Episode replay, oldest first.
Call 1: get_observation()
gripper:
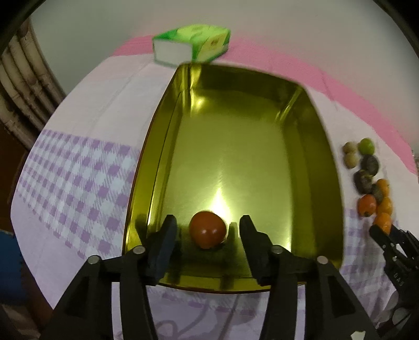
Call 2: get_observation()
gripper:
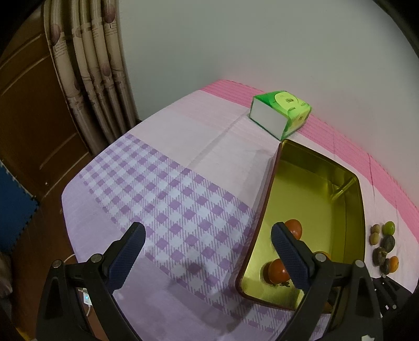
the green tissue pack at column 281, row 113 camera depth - 26.9 cm.
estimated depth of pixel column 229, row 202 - 21.9 cm.
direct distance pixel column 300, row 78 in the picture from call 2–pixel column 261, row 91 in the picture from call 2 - 13.9 cm.
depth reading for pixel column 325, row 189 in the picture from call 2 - 23.7 cm.
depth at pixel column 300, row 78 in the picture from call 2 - 34.5 cm.
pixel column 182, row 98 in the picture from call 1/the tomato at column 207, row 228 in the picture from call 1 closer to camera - The tomato at column 207, row 228 in the picture from call 1.
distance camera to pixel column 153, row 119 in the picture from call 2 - 33.0 cm.
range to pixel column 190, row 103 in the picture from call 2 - 37.3 cm.
